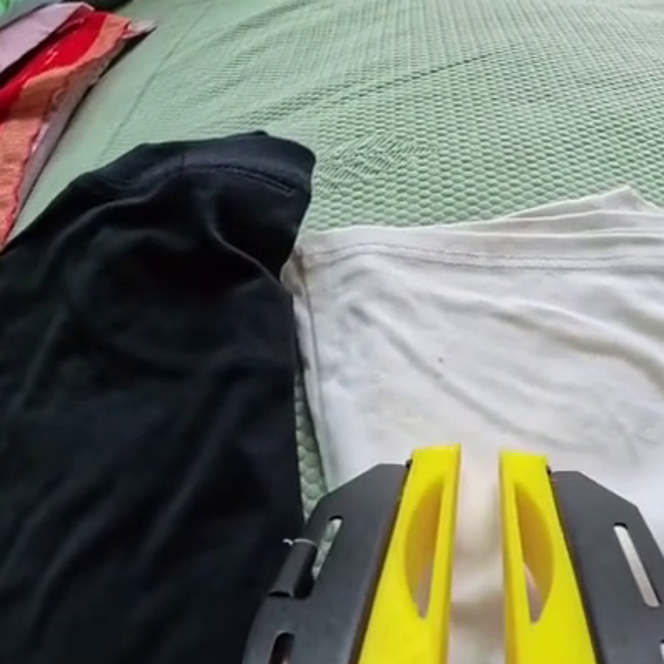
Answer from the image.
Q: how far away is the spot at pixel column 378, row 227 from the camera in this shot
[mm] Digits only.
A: 272
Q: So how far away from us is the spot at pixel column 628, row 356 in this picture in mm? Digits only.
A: 192
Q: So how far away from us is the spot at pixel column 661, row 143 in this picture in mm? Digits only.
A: 260
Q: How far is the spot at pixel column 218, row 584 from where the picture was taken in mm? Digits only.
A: 163
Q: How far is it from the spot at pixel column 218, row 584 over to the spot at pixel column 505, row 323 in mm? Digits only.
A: 171
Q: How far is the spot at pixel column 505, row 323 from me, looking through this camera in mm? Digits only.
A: 217
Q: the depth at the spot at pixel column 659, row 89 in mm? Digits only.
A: 294
